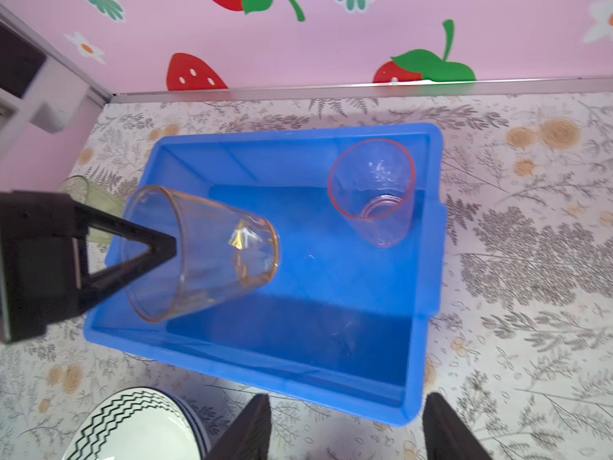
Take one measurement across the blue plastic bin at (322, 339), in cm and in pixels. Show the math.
Actual size ≈ 24.0 cm
Edges: (247, 384), (317, 129)
Apparent size = √((317 - 247)² + (384 - 129)²) = 264 px
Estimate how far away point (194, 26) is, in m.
0.447
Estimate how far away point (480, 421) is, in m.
0.272
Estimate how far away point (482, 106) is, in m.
0.371
